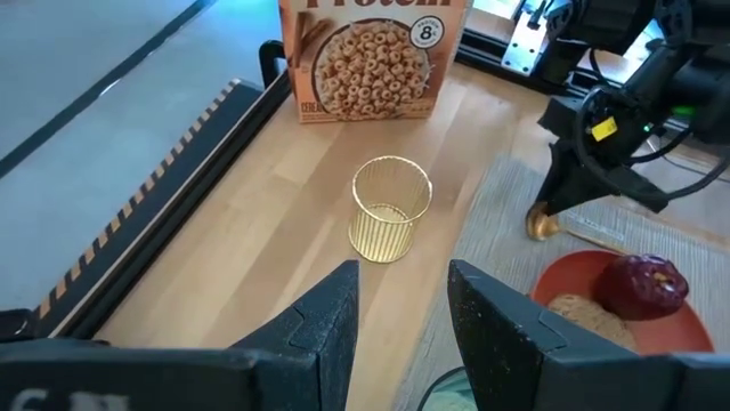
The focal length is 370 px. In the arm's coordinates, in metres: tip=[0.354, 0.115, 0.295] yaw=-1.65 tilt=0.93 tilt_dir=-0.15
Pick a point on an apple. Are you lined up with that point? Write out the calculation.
Apple: pixel (640, 287)
Going straight down, the gripper lands at: (351, 397)
Offset right in the image ≈ 0.284 m
Offset up in the image ≈ 0.092 m
Image right, in the arm's axes = (cos(yaw), sin(yaw)) = (cos(-1.65), sin(-1.65)) = (-0.079, -0.997)
Image up, in the arm's axes = (-sin(yaw), cos(yaw)) = (0.997, -0.079)
Move = offset right * image right + offset up * image up = 0.284 * (-0.079, -0.997) + 0.092 * (0.997, -0.079) = (0.069, -0.290) m
Target = tip + move = (0.354, 0.115) + (0.069, -0.290) = (0.423, -0.175) m
Distance to move = sqrt(0.069^2 + (-0.290)^2) = 0.298 m
Lined up (within 0.02 m)? 0.298 >= 0.02, so no
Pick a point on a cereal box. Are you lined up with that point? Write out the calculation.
Cereal box: pixel (368, 47)
Going straight down, the gripper lands at: (351, 397)
Offset right in the image ≈ 0.005 m
Offset up in the image ≈ 0.378 m
Image right, in the arm's axes = (cos(yaw), sin(yaw)) = (cos(-1.65), sin(-1.65)) = (-0.079, -0.997)
Image up, in the arm's axes = (-sin(yaw), cos(yaw)) = (0.997, -0.079)
Move = offset right * image right + offset up * image up = 0.005 * (-0.079, -0.997) + 0.378 * (0.997, -0.079) = (0.376, -0.035) m
Target = tip + move = (0.354, 0.115) + (0.376, -0.035) = (0.730, 0.080) m
Distance to move = sqrt(0.376^2 + (-0.035)^2) = 0.378 m
Lined up (within 0.02 m)? 0.378 >= 0.02, so no
